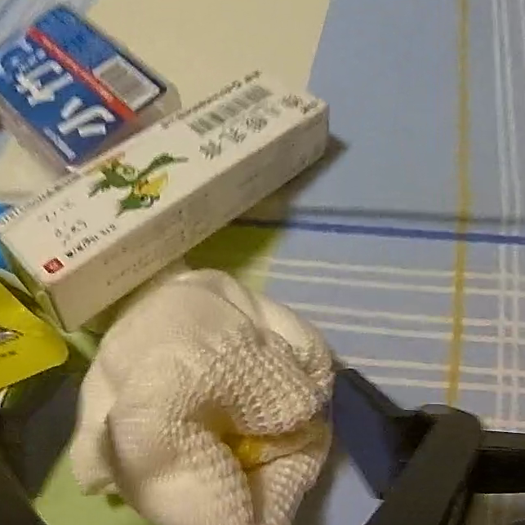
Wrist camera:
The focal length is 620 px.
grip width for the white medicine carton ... 44mm
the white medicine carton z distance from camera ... 190mm
